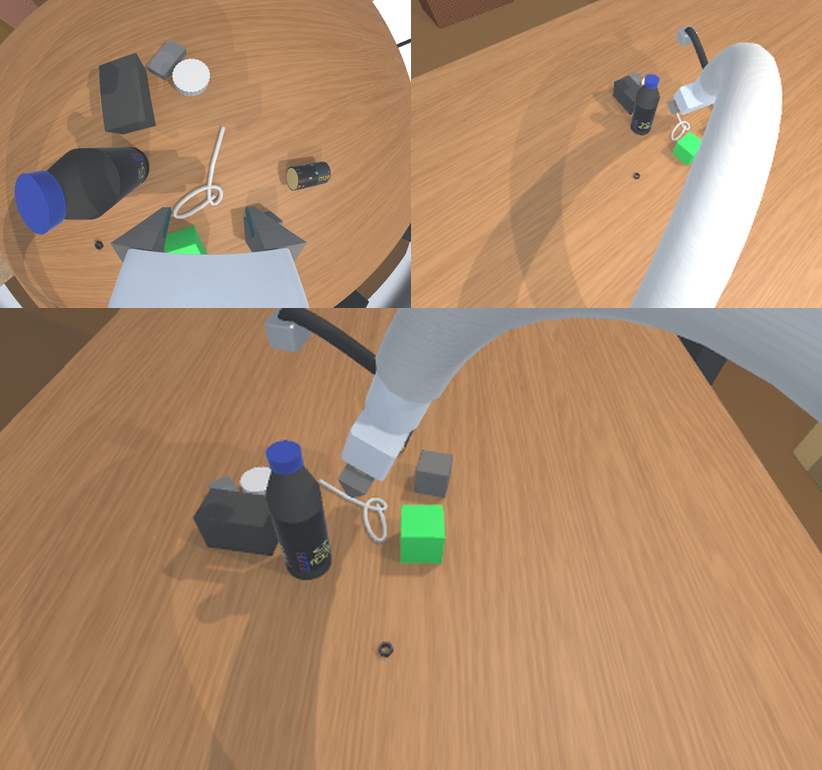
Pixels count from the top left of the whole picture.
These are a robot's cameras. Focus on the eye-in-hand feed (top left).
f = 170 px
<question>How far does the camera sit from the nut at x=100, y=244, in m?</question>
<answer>0.198 meters</answer>
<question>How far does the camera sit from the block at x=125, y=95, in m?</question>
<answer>0.151 meters</answer>
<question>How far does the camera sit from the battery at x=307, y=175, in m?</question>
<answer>0.193 meters</answer>
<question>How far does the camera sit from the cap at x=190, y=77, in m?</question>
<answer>0.188 meters</answer>
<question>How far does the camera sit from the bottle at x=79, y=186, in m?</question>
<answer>0.074 meters</answer>
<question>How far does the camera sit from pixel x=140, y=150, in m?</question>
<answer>0.205 meters</answer>
